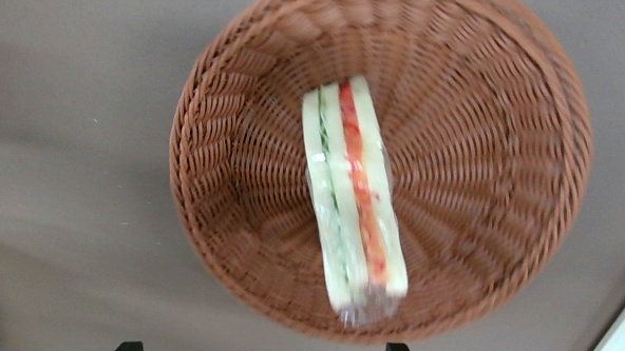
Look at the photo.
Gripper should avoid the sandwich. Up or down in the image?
Down.
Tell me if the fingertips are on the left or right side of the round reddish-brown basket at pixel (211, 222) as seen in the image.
Right.
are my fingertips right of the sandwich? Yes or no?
No.
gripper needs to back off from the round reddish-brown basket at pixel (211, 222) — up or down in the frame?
Down.
